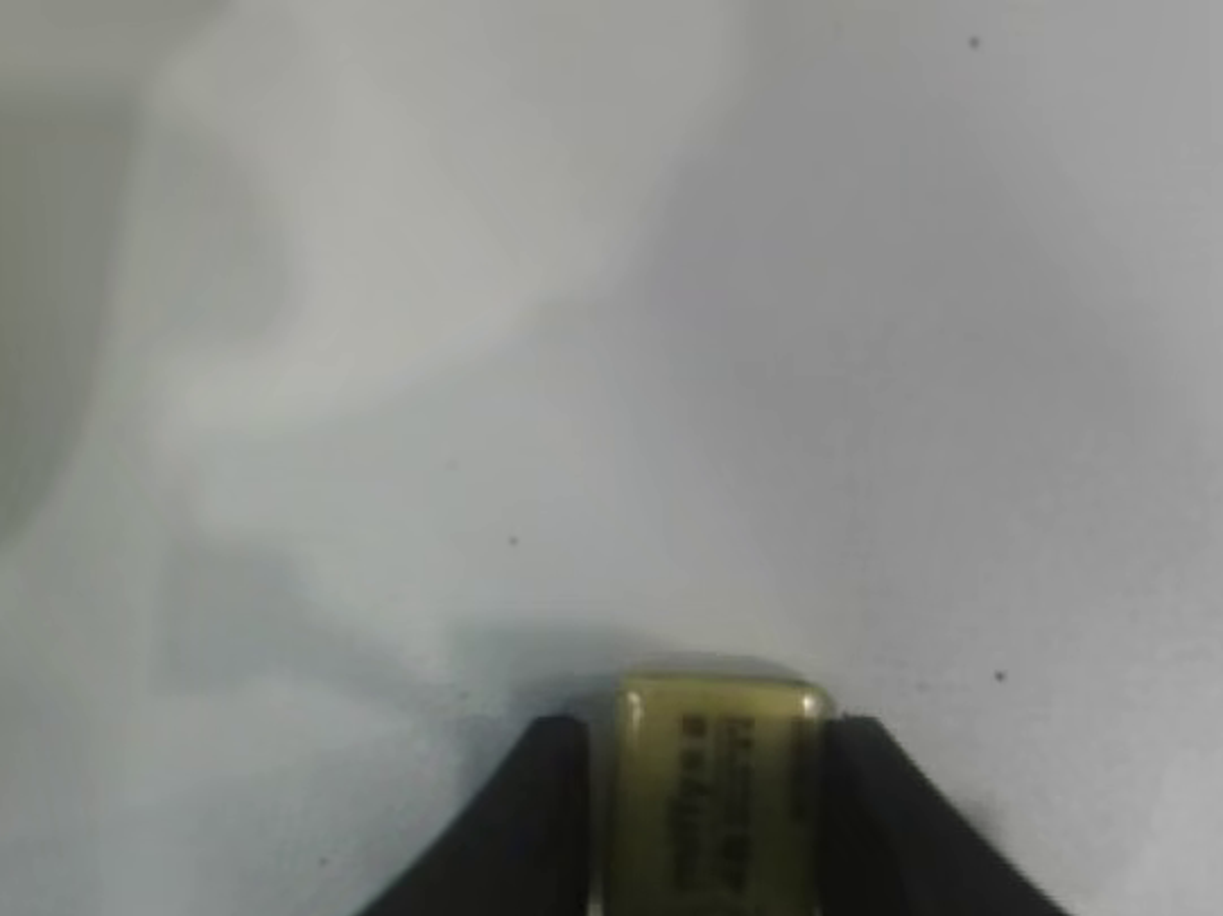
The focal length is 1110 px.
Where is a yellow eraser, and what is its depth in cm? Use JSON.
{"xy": [715, 792], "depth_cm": 11.1}
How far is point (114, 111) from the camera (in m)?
0.126
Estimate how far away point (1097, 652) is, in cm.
12.5
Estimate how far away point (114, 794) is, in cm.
12.4
